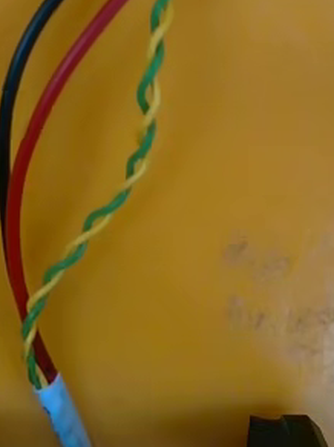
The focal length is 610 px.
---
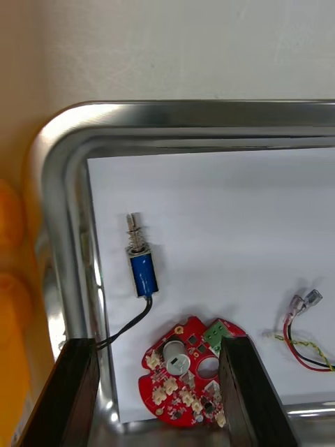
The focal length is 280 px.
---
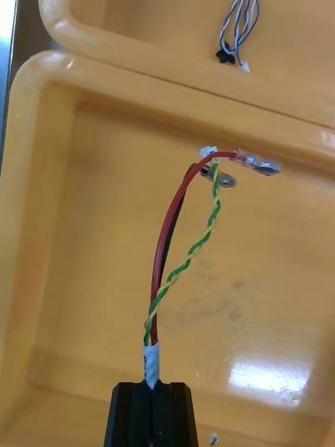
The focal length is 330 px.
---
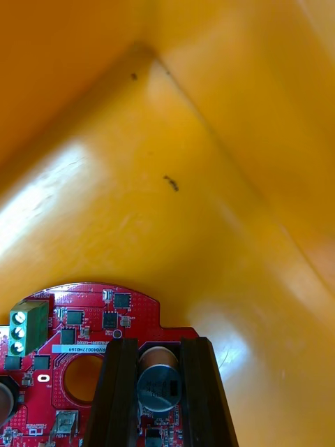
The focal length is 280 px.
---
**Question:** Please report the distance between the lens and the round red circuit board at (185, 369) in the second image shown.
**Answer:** 17.7 cm.

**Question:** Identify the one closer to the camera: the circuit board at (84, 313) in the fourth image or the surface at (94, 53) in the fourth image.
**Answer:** The surface at (94, 53) in the fourth image.

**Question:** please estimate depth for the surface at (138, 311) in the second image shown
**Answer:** 19.0 cm.

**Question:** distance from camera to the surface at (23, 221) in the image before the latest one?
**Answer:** 20.2 cm.

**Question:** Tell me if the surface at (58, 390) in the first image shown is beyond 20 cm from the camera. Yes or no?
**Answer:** No.

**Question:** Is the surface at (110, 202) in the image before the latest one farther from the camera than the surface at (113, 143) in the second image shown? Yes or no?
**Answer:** Yes.

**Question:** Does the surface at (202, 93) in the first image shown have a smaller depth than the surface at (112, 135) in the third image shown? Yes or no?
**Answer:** Yes.

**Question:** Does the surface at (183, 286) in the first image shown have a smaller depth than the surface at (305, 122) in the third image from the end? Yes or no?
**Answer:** Yes.

